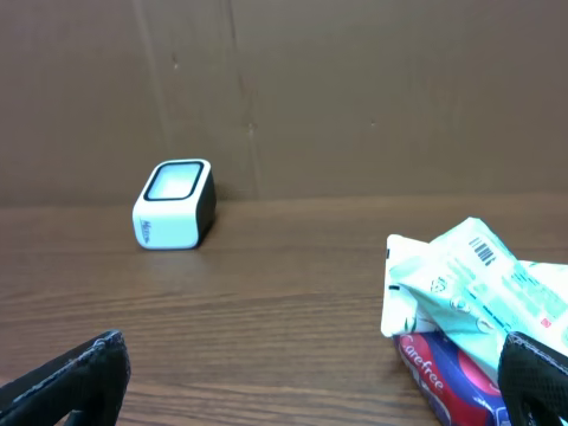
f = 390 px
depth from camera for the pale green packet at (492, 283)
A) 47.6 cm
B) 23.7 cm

B) 23.7 cm

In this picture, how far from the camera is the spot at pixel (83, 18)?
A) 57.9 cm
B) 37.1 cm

A) 57.9 cm

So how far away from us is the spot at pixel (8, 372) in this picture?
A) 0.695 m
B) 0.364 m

B) 0.364 m

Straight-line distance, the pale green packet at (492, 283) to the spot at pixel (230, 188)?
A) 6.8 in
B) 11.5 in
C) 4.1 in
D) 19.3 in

D) 19.3 in

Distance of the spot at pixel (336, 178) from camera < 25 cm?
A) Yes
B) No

B) No

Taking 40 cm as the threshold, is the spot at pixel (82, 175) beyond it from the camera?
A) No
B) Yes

B) Yes

